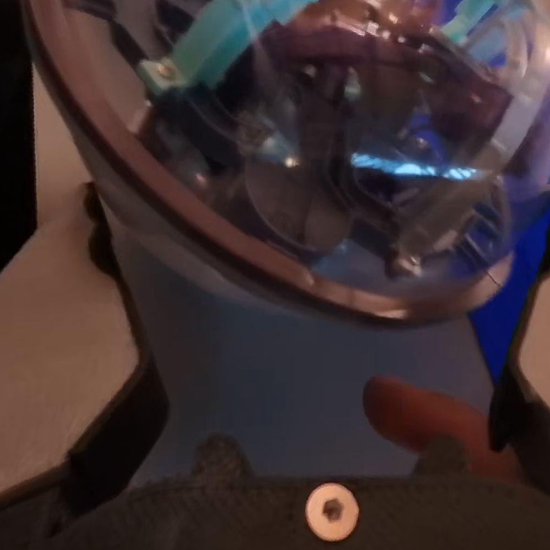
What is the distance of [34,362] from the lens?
0.08 meters

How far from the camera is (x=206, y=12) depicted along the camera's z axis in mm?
84

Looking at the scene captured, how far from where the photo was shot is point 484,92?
0.09m

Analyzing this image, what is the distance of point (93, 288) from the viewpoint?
93mm

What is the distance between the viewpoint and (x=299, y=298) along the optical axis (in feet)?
0.29

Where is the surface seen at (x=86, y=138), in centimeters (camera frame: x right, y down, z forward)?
(-3.5, -2.7, 8.6)

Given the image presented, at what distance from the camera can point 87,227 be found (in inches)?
4.25

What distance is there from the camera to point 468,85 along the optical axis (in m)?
0.09

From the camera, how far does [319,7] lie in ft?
0.27

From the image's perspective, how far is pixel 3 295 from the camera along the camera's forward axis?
92 mm

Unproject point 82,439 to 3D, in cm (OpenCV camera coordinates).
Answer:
(-2.5, 2.1, 6.8)
